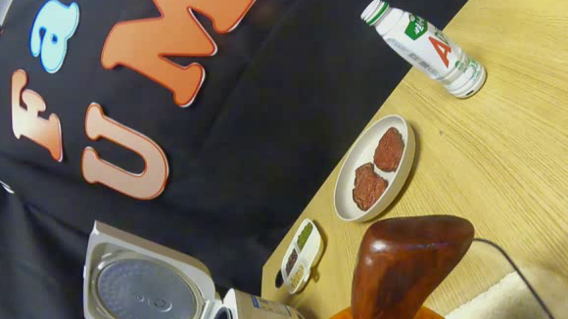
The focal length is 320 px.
Query: Depth reading at the wooden spoon near (x=402, y=271)? Tell me briefly.
Result: Looking through the camera, the wooden spoon near (x=402, y=271) is about 3in away.
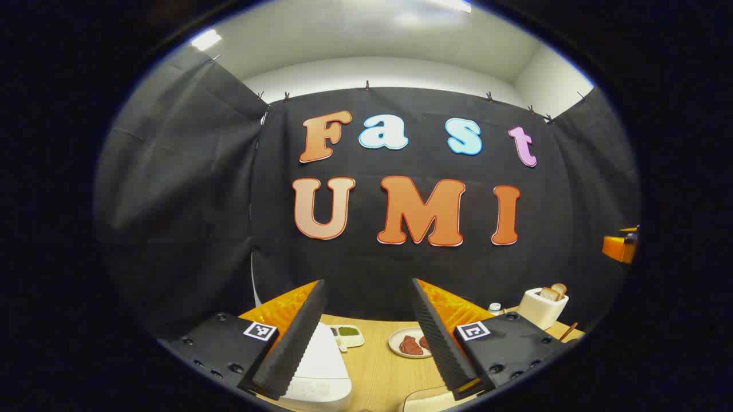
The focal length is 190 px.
Query: Depth reading at the surface at (x=299, y=230)? Tell me briefly.
Result: Looking through the camera, the surface at (x=299, y=230) is about 35in away.
